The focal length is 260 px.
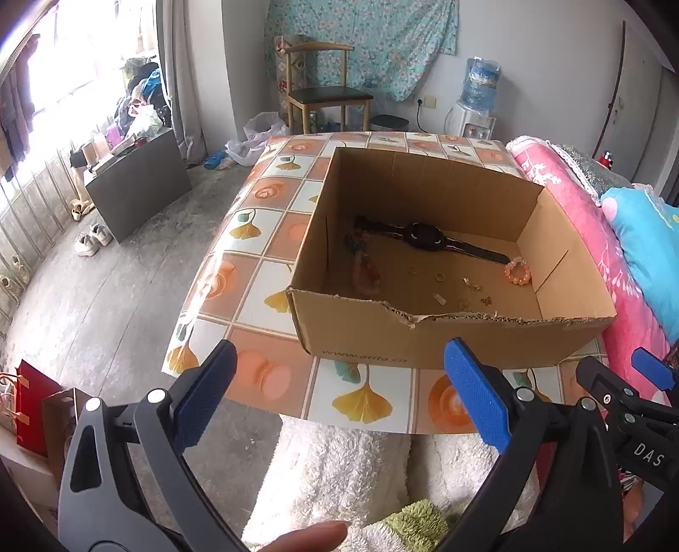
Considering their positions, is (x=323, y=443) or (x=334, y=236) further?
(x=334, y=236)

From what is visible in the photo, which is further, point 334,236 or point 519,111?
point 519,111

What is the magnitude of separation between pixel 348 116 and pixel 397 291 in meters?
1.839

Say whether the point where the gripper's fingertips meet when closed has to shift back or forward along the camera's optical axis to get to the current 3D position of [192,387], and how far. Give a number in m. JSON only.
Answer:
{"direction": "back", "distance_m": 0.061}

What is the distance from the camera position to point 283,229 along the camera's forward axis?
375 millimetres

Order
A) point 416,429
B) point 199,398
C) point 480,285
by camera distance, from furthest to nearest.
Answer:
point 480,285, point 416,429, point 199,398

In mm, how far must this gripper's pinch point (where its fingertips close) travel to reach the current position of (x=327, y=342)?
90

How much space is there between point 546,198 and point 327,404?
0.384 metres

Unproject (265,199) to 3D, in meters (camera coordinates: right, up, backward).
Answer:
(-0.130, 0.122, -0.421)

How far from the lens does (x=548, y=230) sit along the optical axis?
0.892ft

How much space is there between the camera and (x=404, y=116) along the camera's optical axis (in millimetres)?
1766

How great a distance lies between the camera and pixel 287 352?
25.4 cm

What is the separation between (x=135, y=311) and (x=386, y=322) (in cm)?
109.7

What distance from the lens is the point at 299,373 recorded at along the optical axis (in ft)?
0.791

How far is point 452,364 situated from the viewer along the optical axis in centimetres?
9.8

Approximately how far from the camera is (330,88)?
1.324m

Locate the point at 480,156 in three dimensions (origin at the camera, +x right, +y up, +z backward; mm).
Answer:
(377, 308, -584)

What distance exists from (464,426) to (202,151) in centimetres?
199.8

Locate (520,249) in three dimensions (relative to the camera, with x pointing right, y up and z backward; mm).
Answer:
(291, 35, -349)

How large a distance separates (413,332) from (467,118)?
6.321 feet

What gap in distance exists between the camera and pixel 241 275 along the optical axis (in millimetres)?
316

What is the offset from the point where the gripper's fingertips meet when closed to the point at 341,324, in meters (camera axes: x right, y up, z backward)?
(0.001, -0.004, -0.054)

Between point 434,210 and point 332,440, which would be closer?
point 332,440

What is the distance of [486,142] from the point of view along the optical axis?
0.661 m

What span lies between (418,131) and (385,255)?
1945 mm

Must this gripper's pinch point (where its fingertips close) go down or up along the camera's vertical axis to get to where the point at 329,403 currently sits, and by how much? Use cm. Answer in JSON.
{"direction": "down", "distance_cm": 8.9}

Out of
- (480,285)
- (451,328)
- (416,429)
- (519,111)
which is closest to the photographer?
(451,328)
